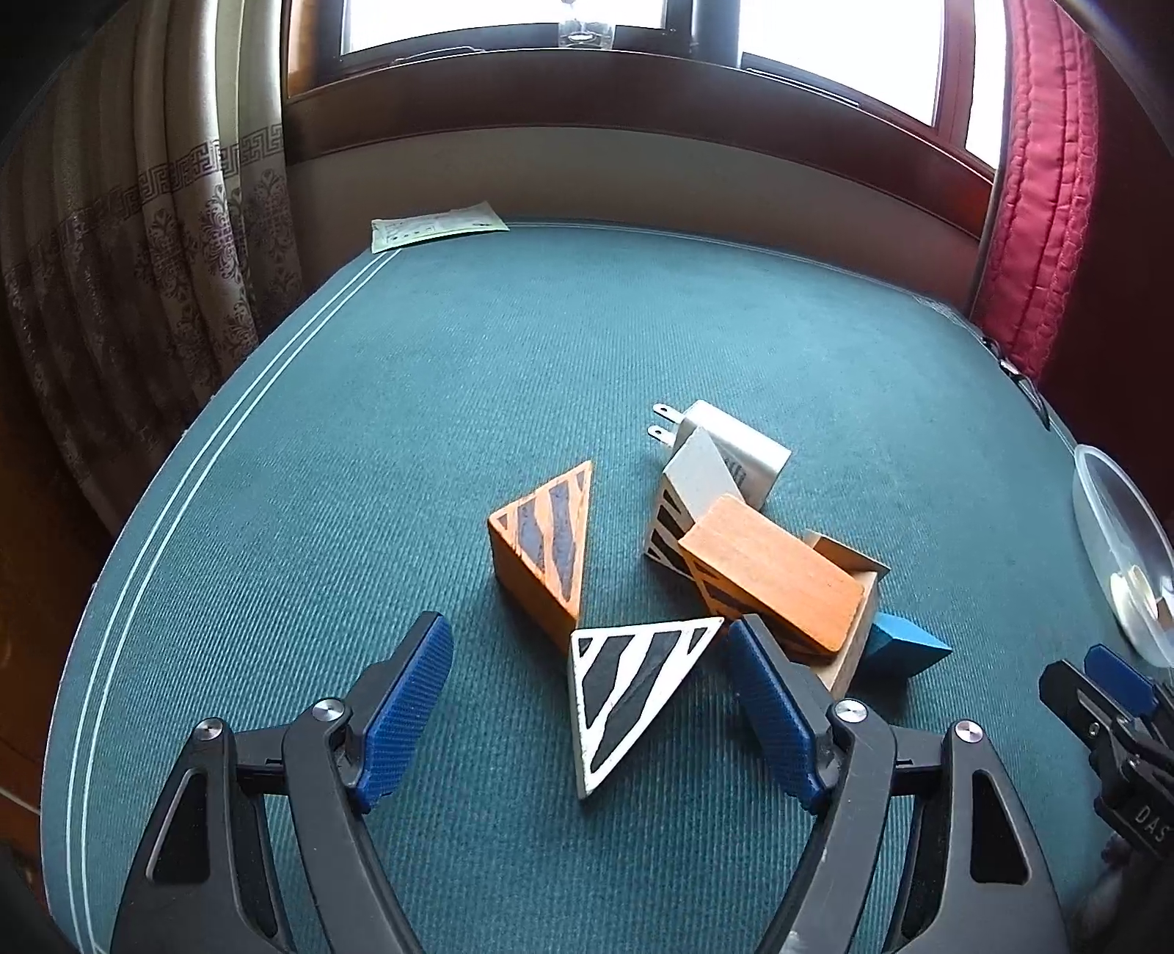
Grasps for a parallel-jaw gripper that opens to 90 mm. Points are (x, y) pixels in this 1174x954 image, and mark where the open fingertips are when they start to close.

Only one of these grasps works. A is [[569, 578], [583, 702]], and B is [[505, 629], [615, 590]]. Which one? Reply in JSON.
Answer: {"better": "B", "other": "too_narrow"}

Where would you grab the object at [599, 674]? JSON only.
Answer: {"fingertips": [[510, 656], [638, 616]]}

